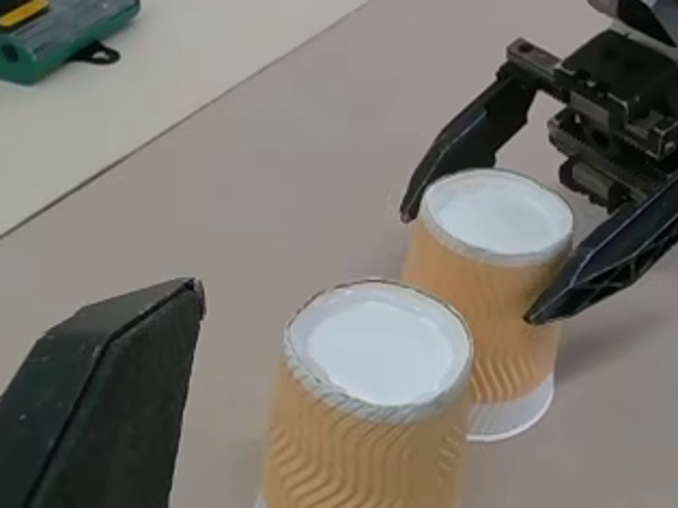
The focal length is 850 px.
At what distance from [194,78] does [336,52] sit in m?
0.10

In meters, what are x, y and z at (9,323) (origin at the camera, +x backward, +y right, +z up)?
(-0.348, -0.129, -0.028)

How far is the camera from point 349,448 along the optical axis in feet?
0.74

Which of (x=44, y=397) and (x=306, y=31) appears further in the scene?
(x=306, y=31)

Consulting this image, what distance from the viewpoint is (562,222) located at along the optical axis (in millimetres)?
285

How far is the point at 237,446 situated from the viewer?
304 mm

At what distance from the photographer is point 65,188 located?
0.42m

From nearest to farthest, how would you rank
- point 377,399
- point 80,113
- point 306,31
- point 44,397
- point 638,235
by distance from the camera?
point 44,397 < point 377,399 < point 638,235 < point 80,113 < point 306,31

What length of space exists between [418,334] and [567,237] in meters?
0.08

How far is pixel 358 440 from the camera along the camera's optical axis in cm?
22.3

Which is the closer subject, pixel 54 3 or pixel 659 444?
pixel 659 444

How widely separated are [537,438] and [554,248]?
78 millimetres

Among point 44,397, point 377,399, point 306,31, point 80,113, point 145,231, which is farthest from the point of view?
point 306,31

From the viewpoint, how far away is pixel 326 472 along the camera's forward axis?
0.23 m

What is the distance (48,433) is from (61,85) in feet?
1.52

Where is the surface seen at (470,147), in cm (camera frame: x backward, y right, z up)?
(-34.1, 5.3, 4.3)

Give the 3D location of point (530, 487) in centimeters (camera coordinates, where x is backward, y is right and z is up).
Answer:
(-29.5, 6.8, -8.3)

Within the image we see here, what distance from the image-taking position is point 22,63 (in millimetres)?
487

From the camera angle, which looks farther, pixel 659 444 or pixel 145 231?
pixel 145 231

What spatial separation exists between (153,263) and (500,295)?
16.6 cm

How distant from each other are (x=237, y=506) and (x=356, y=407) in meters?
0.09

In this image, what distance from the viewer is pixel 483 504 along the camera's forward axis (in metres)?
0.29

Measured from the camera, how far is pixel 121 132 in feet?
1.51
